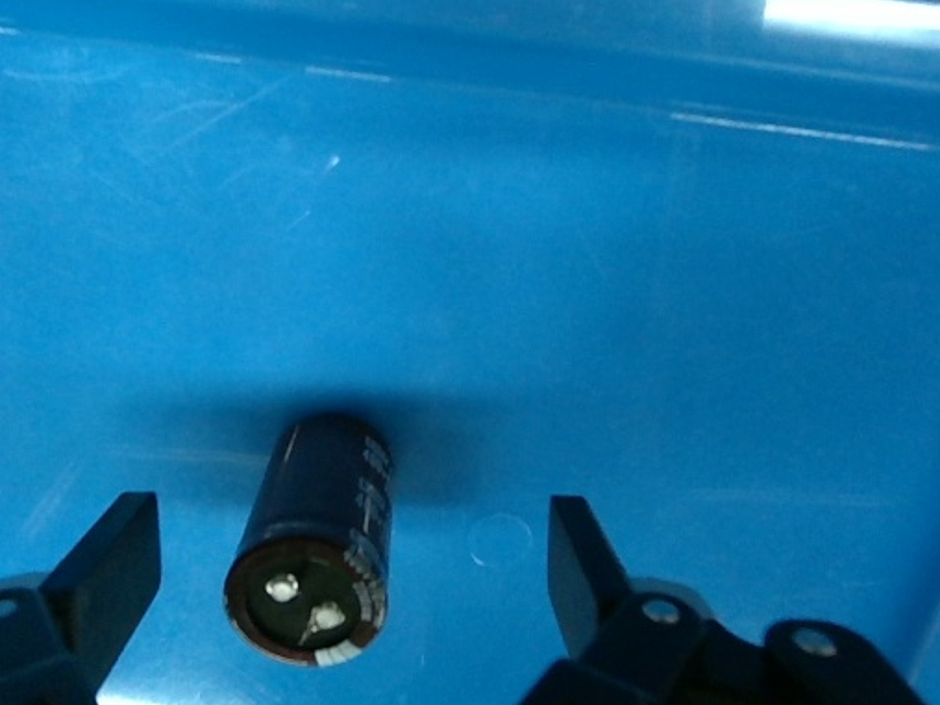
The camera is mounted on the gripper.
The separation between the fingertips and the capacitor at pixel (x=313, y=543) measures 0.042 m.
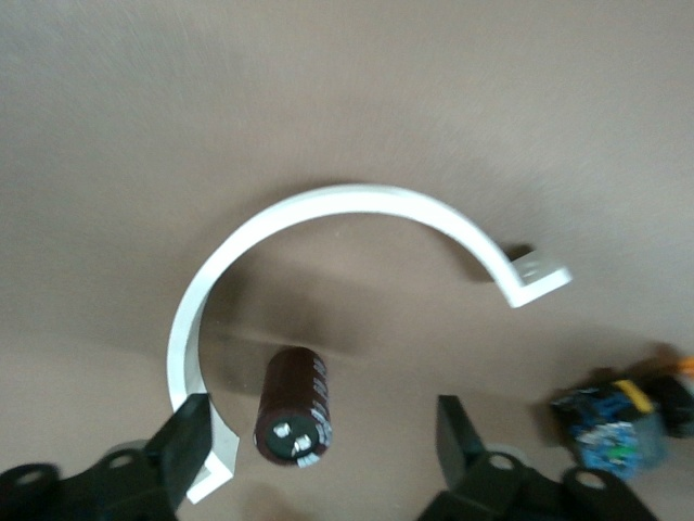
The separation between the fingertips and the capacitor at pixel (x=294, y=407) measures 0.017 m.
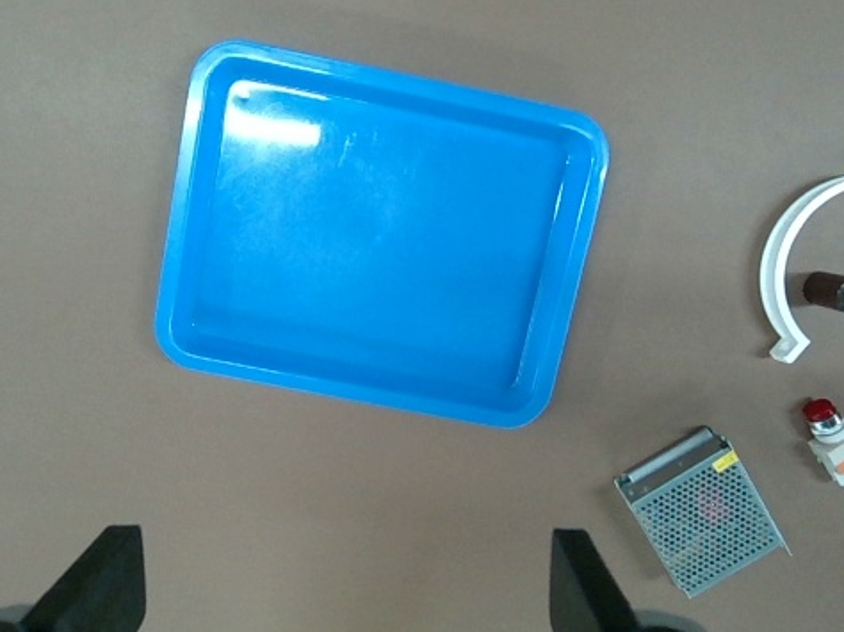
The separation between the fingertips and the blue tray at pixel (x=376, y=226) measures 0.432 m.
